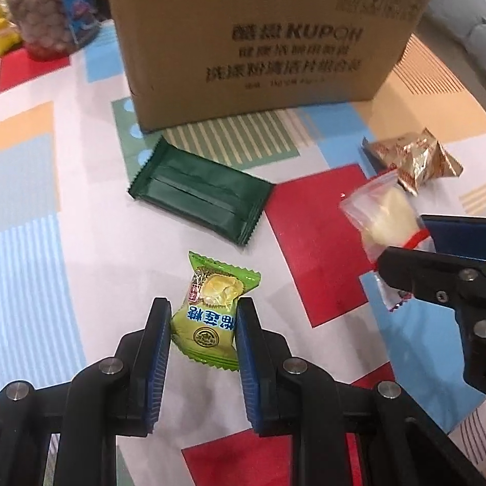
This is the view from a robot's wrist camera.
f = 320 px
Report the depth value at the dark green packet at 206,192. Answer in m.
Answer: Roughly 0.216 metres.
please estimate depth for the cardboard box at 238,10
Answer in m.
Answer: Somewhere near 0.152 metres.
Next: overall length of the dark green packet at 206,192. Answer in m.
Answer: Roughly 0.089 metres at its longest.
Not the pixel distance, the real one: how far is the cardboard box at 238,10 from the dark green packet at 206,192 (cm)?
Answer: 12.3 centimetres or so.
